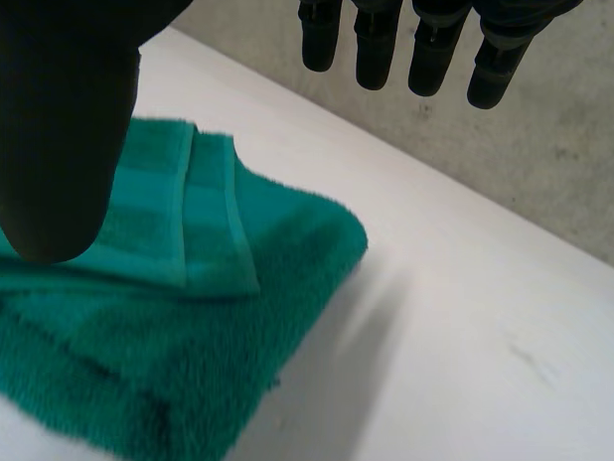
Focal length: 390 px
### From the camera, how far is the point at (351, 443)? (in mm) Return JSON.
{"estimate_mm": 168}

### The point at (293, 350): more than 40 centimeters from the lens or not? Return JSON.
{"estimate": false}

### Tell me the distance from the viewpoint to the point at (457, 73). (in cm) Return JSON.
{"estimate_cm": 58.0}

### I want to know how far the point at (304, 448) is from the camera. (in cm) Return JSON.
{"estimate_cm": 15.8}

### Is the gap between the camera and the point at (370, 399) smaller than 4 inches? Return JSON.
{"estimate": false}

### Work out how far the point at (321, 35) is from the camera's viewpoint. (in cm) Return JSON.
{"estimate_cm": 14.1}

